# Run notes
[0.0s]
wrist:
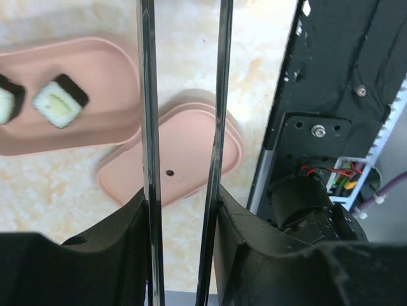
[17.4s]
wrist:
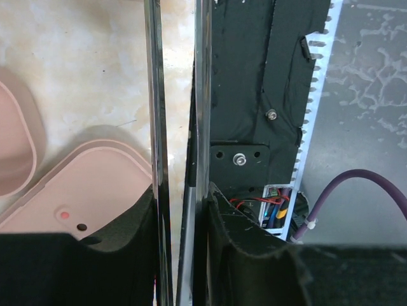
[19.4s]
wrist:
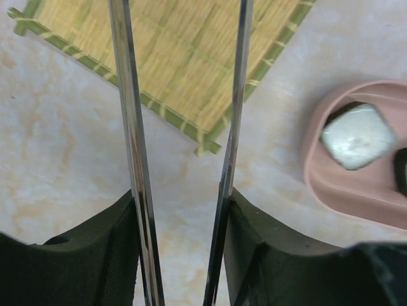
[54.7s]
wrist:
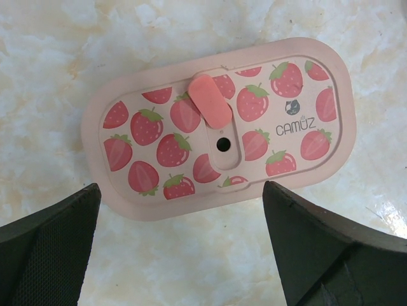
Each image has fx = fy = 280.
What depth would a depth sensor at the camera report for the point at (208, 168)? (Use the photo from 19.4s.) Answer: Close to 10.6 inches.
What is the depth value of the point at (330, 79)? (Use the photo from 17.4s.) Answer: About 11.1 inches from the camera.
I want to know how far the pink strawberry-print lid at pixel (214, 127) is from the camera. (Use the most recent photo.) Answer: I'd say 7.4 inches.
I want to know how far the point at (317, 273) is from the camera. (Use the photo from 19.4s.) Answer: Looks like 1.9 inches.
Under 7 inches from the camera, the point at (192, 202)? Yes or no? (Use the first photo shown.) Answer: no
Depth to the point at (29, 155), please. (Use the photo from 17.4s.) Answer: About 9.1 inches from the camera.
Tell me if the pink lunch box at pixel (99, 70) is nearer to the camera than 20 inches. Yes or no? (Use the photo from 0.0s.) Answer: yes
